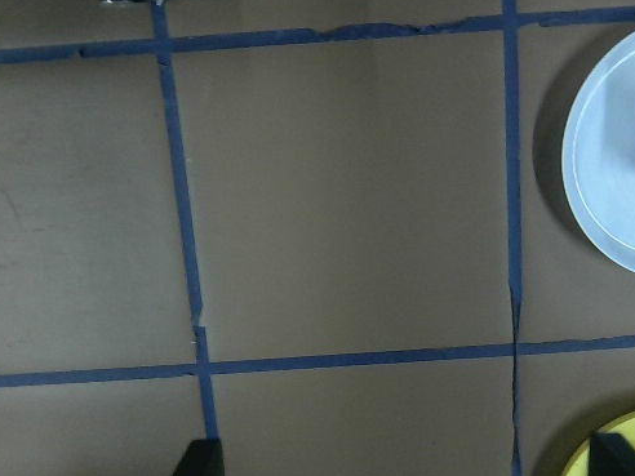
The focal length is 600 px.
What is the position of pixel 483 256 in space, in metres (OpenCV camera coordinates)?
(0.123, 0.014, 0.437)

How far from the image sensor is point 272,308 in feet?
1.50

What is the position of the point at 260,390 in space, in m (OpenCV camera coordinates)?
(-0.045, 0.119, 0.474)

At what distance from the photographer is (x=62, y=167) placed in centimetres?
44.6

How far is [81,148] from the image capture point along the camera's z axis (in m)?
0.44

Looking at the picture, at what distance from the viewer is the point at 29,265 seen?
1.522ft

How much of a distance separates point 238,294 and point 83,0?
23.2cm

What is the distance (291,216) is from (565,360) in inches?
9.40

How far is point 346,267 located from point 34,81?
0.26 m

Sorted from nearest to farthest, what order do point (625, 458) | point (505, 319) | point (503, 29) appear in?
point (625, 458)
point (503, 29)
point (505, 319)

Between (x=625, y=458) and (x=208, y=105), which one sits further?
(x=208, y=105)

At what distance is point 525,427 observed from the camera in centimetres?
46.4

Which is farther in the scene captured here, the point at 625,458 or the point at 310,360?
the point at 310,360

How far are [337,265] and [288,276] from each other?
3.8cm

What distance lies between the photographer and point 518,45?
0.40 m

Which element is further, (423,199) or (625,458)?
(423,199)

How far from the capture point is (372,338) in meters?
0.46

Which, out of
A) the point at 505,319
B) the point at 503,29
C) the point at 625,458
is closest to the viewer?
the point at 625,458

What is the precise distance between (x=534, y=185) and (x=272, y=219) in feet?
0.63

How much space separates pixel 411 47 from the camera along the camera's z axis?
40.9 centimetres

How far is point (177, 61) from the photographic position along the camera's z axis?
0.42 metres

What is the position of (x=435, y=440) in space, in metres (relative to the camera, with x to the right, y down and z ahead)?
(0.094, 0.161, 0.472)

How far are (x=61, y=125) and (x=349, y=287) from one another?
23.8 centimetres
